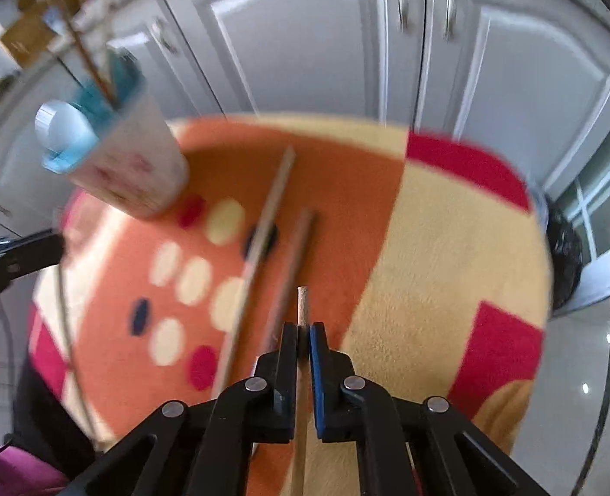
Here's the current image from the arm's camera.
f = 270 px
The depth at point (362, 254) is 7.6 inches.
In this image, the depth of point (486, 292) is roughly 6.4 inches.
From the look of it, point (143, 65) is 17.6 inches from the camera.
The vector from point (486, 292) to point (362, 254) has a length of 4.0 inches.
The photo places point (262, 297) at a depth of 7.6 inches.
